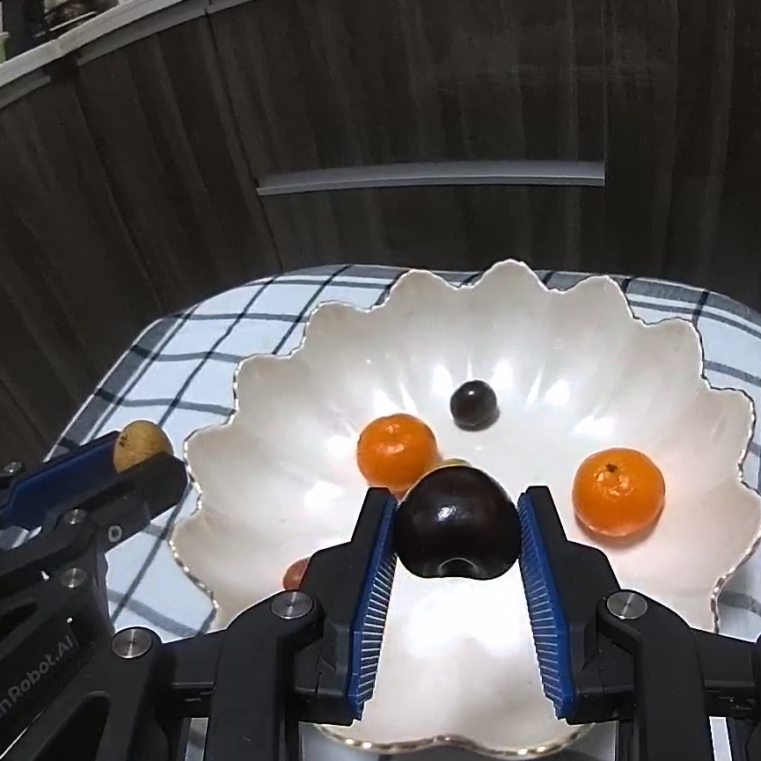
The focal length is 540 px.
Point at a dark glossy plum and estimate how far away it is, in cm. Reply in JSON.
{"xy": [456, 526], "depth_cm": 10.6}
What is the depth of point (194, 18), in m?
0.661
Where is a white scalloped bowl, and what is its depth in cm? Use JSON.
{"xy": [582, 379], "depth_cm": 32.0}
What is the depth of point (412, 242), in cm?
88.8
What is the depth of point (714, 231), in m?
0.755
